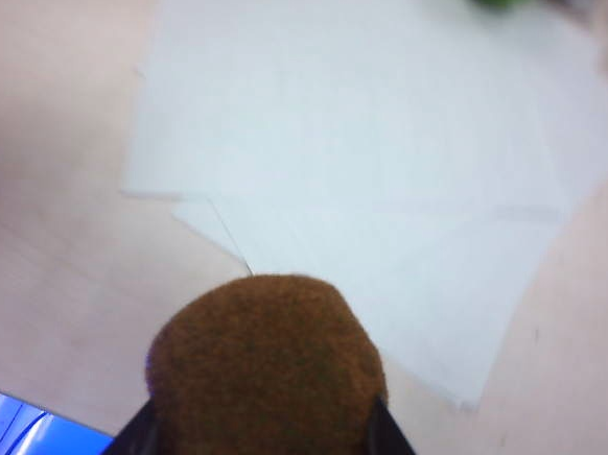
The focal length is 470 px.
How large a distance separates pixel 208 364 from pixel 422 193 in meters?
0.262

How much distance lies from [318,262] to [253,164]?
80 millimetres

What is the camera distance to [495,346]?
28.8 cm

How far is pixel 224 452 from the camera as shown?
85 millimetres

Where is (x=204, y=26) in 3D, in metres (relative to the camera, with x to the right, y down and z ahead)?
(-0.076, -0.153, 0.362)

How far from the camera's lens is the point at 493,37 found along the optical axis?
1.360 ft

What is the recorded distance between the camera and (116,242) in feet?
0.911

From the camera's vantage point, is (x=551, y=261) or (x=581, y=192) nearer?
(x=551, y=261)

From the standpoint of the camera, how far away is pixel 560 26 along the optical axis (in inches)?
17.24

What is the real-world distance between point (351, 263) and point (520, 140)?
17.9 centimetres

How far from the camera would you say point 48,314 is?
255mm

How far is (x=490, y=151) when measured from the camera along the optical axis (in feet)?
1.164

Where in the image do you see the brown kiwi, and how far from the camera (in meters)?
[269, 372], 0.091 meters

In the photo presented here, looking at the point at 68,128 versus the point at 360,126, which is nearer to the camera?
the point at 68,128

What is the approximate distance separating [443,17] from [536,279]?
0.243 m

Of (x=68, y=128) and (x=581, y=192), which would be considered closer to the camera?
(x=68, y=128)

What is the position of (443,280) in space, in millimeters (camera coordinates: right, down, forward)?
(88, 33, 301)

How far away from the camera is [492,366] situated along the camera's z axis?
0.282 metres
